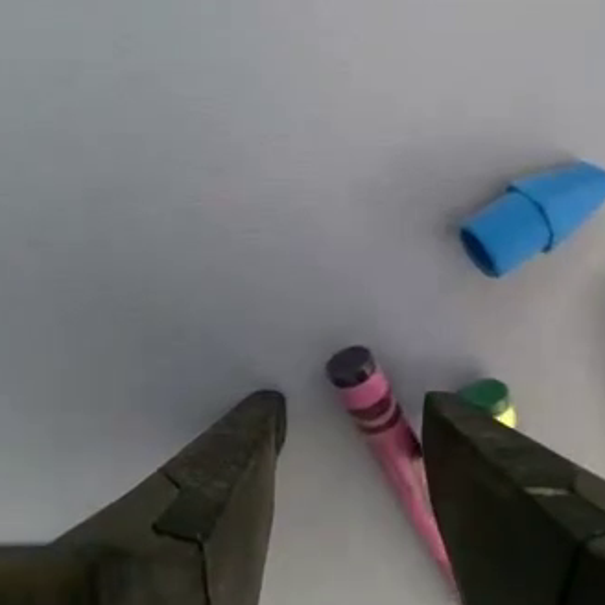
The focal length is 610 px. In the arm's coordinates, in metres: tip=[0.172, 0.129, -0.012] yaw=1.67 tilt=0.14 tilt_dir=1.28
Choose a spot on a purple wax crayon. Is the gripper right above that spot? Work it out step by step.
Purple wax crayon: pixel (391, 454)
Where the gripper would land: (346, 432)
Error right in the picture ≈ 0.008 m
Error up in the picture ≈ -0.003 m
Picture right, in the arm's axes = (cos(yaw), sin(yaw)) = (cos(1.67), sin(1.67)) = (-0.099, 0.995)
Picture up, in the arm's axes = (-sin(yaw), cos(yaw)) = (-0.995, -0.099)
Move = error right · picture right + error up · picture up = 0.008 · (-0.099, 0.995) + (-0.003) · (-0.995, -0.099) = (0.002, 0.008) m
Goal = tip + move = (0.172, 0.129) + (0.002, 0.008) = (0.174, 0.137) m
Length of the move = √(0.002² + 0.008²) = 0.008 m
Lined up (within 0.02 m)? 0.008 < 0.02, so yes
